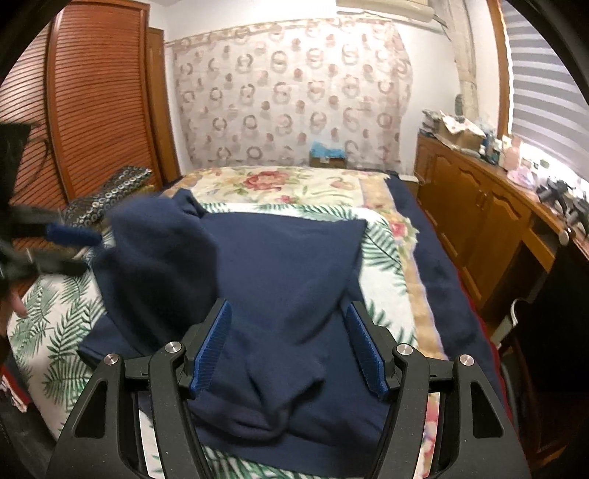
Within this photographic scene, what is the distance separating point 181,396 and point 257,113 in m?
2.193

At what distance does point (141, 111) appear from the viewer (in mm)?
990

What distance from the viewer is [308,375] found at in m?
0.136

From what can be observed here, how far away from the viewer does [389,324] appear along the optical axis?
193mm

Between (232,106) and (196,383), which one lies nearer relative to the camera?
(196,383)

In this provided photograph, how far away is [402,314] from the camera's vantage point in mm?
199

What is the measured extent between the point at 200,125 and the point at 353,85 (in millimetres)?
1515

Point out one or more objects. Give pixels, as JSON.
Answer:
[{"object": "palm-leaf cover", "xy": [55, 324]}, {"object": "slatted wooden door", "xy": [92, 111]}]

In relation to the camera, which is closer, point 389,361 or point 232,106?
point 389,361

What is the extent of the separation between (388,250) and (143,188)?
0.539m

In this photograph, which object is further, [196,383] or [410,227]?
[410,227]

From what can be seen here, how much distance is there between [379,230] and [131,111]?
1419mm

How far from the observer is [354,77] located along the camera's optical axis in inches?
59.44

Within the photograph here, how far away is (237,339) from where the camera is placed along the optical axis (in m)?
0.181

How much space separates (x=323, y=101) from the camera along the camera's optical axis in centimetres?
170.6

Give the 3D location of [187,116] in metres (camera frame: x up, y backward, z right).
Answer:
(1.305, -1.895, -1.027)

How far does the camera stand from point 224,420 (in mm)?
111

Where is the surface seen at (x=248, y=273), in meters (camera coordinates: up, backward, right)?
(-0.032, -0.245, -0.043)
